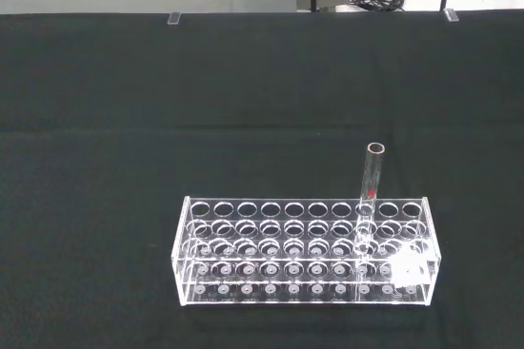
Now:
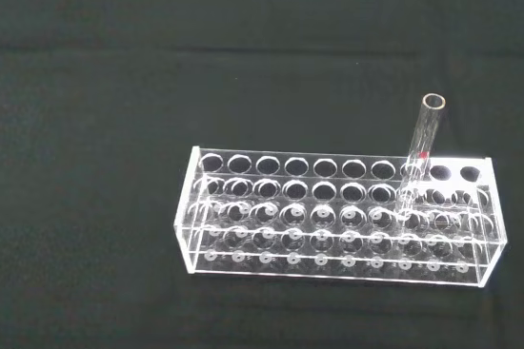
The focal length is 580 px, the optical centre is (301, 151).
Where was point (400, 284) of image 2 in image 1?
[361, 306]
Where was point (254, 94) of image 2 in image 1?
[233, 159]
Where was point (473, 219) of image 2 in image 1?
[416, 246]
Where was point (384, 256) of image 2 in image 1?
[346, 280]
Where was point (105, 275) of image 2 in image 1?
[108, 309]
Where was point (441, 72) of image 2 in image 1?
[388, 138]
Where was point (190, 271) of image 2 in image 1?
[182, 303]
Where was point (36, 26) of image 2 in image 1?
[41, 109]
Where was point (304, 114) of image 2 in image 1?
[275, 173]
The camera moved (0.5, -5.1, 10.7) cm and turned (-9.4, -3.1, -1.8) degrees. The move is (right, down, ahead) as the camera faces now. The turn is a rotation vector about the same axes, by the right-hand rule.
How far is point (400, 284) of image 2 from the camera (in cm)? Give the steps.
Match in image 1: (361, 306)
Lens distortion: small
With the camera's turn undone = (361, 306) rotated by (9.4, 3.1, 1.8) degrees = (387, 210)
Parallax in y = 210 - 284 = -74 px
Pixels from centre = 210 - 151 = 59 px
Depth = (focal length × move down - pixels from centre × move ahead) / parallax = (580 × (-5.1) - 59 × 10.7) / (-74) = (-2958 - 631.3) / (-74) = -3589.3 / (-74) = 48.5 cm
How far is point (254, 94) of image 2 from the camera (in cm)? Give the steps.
Match in image 1: (233, 159)
Lens distortion: small
With the camera's turn undone = (233, 159) rotated by (9.4, 3.1, 1.8) degrees = (265, 62)
Parallax in y = 62 - 94 = -32 px
Pixels from centre = 62 - 151 = -89 px
Depth = (focal length × move down - pixels from centre × move ahead) / parallax = (580 × (-5.1) - (-89) × 10.7) / (-32) = (-2958 - (-952.3)) / (-32) = -2005.7 / (-32) = 62.7 cm
